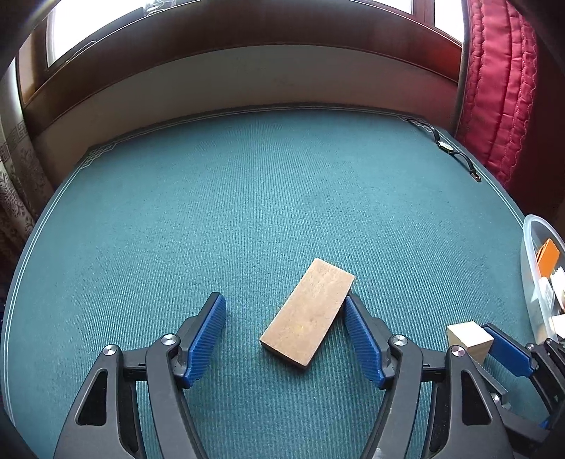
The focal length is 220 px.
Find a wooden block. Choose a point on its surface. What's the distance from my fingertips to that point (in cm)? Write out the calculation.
Where the fingertips would meet: pixel (282, 295), depth ≈ 13.1 cm
Wooden block: pixel (297, 330), depth ≈ 10.0 cm
Ahead = object depth − fingertip depth = 10.0 − 13.1 = -3.1 cm
Right of the fingertips ≈ 0.7 cm
Down from the fingertips ≈ 1.0 cm
Total distance = √(ahead² + right² + down²) = √((-3.1)² + 0.7² + 1.0²) = 3.3 cm
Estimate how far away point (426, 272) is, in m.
0.135
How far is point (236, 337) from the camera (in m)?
0.112
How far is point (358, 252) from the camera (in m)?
0.147
